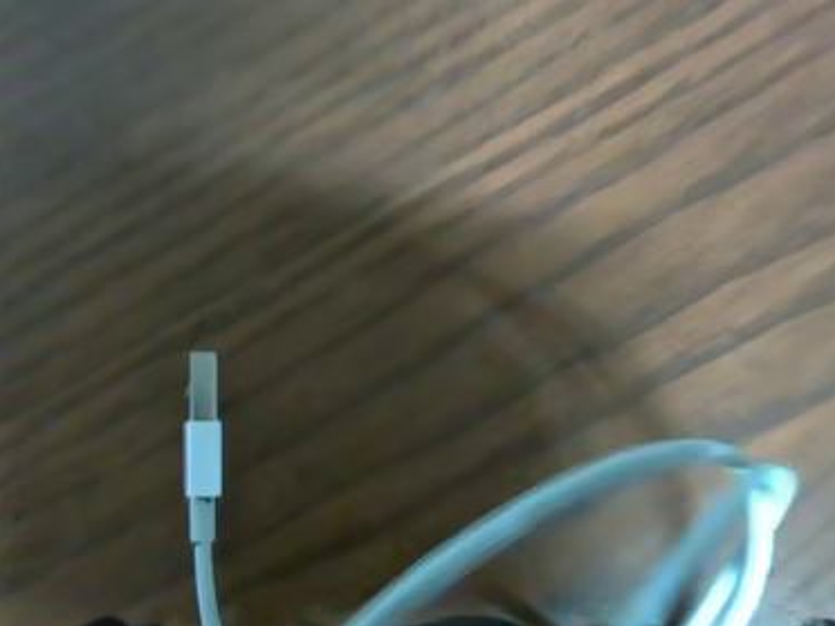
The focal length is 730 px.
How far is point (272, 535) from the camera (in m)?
0.141
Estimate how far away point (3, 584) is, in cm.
13.7
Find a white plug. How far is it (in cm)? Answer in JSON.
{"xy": [203, 438], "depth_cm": 14.1}
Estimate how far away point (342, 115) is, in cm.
14.7
